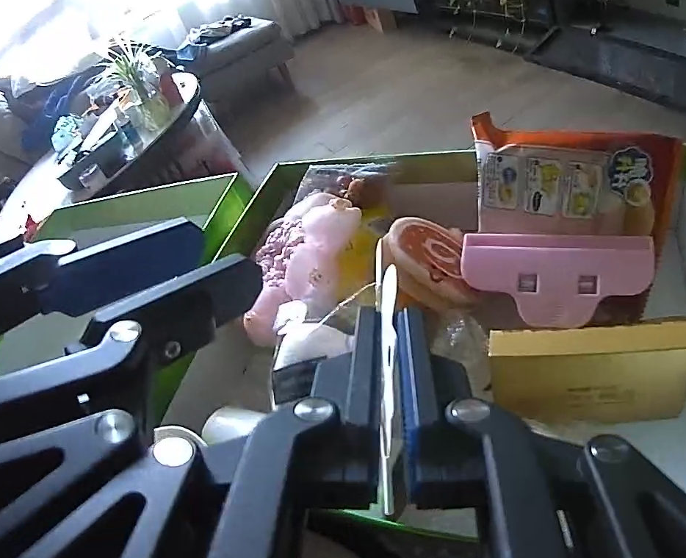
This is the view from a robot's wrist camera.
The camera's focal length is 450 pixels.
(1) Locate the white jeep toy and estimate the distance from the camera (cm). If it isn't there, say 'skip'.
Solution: skip
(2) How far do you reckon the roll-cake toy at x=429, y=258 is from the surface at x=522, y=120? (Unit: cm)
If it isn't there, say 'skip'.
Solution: 117.6
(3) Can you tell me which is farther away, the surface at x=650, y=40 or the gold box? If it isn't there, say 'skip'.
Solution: surface at x=650, y=40
